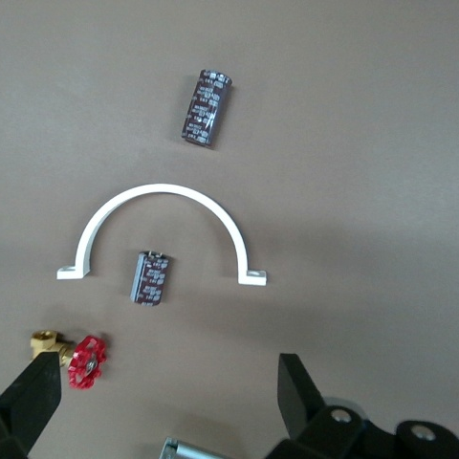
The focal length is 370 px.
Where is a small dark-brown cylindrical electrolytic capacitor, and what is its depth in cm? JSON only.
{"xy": [213, 85], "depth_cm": 31.8}
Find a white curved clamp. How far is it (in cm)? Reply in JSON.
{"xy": [248, 276], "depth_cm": 34.2}
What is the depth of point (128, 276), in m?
0.372
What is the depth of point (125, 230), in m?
0.366
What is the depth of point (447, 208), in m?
0.347
